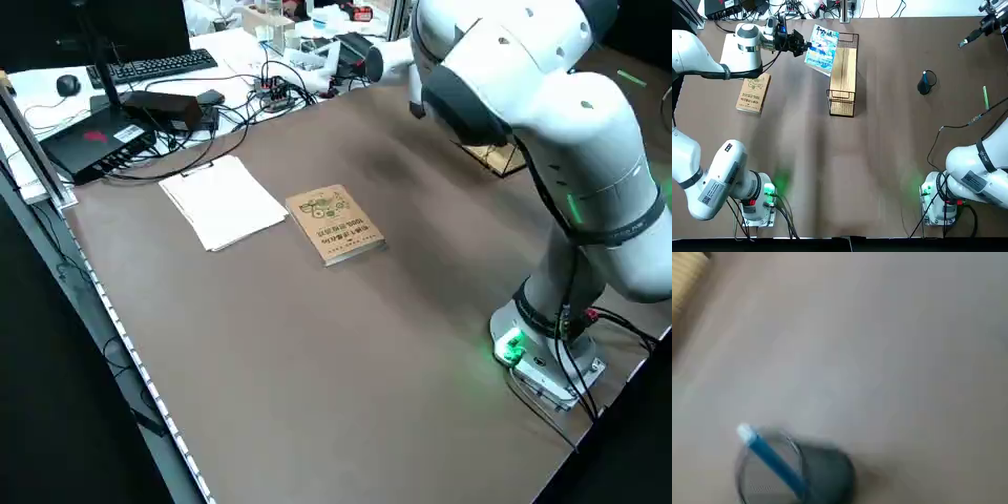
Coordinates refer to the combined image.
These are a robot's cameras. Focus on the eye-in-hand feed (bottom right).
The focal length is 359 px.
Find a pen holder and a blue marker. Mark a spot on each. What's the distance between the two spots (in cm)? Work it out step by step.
Pen holder: at (812, 479), depth ≈ 35.5 cm
Blue marker: at (776, 461), depth ≈ 33.3 cm
Difference in the image plane ≈ 4.1 cm
Depth difference = 35.5 - 33.3 = 2.2 cm
Straight-line distance = √(difference in the image plane² + depth difference²) = √(4.1² + 2.2²) = 4.7 cm
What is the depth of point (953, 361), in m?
0.345
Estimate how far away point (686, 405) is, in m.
0.612
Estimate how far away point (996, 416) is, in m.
0.312
